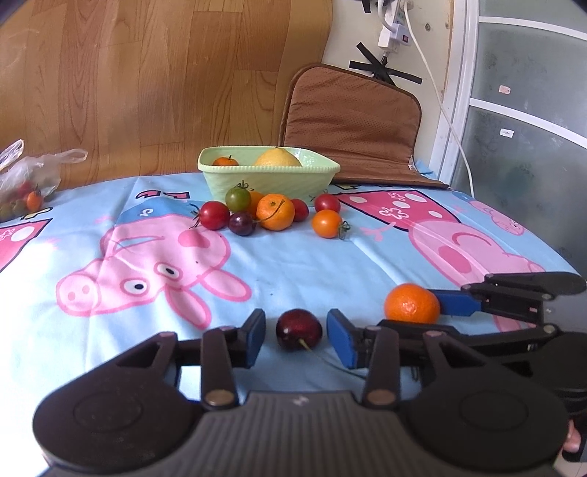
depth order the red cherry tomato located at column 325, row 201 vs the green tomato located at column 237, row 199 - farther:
red cherry tomato
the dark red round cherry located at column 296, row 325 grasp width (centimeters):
2.5
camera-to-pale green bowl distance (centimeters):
30.4
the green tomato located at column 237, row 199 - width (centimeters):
2.5
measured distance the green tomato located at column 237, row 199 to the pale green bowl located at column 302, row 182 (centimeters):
8.6
